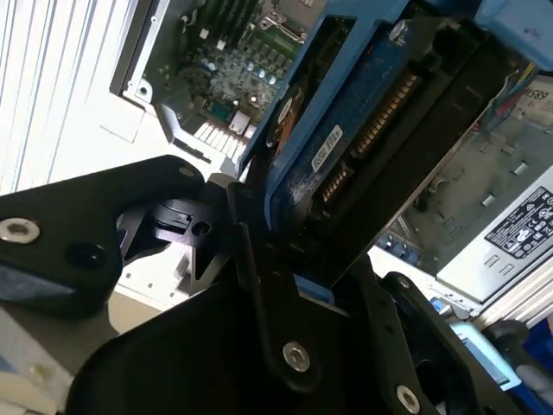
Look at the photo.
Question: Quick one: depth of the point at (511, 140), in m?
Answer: ~0.339 meters

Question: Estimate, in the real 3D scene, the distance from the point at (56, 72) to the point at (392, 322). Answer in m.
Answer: ~0.500 meters

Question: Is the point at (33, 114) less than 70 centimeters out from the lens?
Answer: Yes

